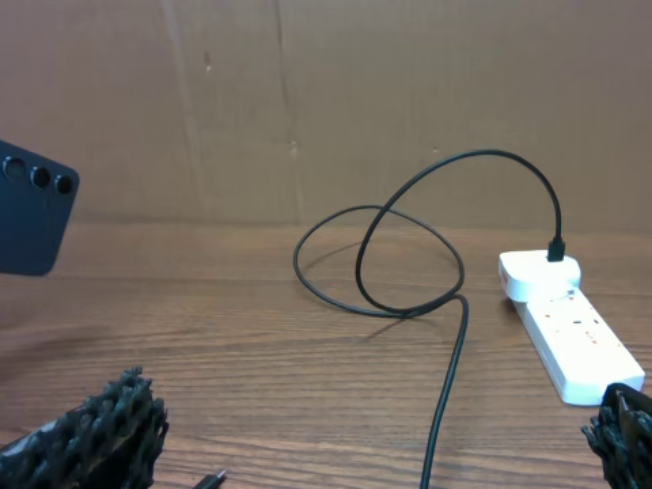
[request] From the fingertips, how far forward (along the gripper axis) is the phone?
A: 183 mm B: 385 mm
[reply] A
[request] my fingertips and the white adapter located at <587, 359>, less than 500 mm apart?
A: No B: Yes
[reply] B
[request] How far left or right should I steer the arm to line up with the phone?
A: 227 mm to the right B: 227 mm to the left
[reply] B
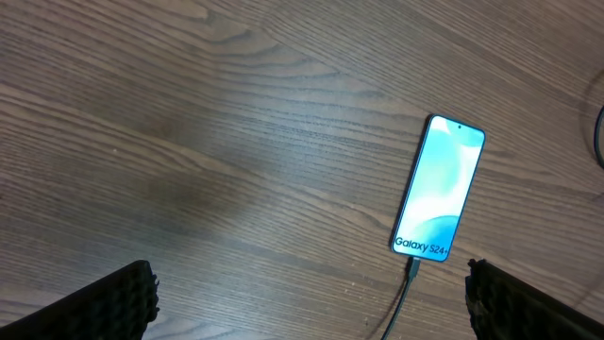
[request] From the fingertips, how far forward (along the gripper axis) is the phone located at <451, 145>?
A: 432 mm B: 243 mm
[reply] B
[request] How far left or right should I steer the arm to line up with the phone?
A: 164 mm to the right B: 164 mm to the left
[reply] A
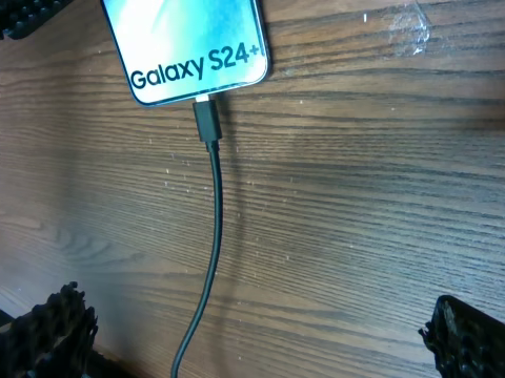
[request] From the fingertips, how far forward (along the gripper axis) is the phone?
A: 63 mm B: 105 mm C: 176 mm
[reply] B
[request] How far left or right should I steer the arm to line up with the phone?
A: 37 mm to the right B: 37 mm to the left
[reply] B
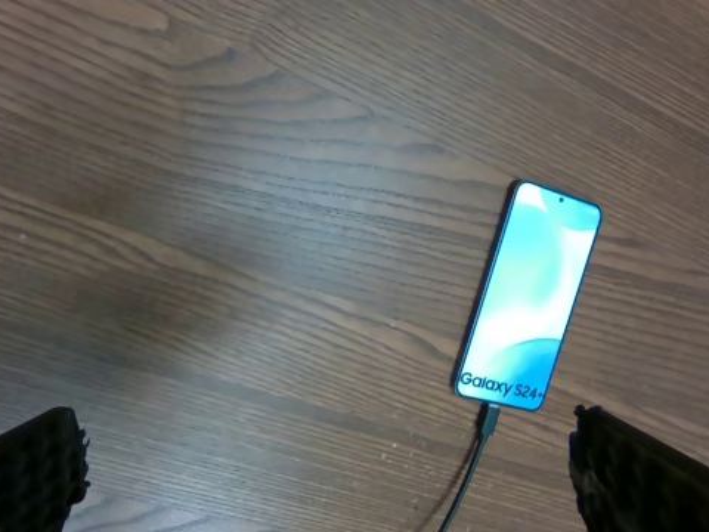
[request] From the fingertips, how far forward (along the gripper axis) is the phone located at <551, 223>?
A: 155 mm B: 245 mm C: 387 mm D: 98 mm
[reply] B
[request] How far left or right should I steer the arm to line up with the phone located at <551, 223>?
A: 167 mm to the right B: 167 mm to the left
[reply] A
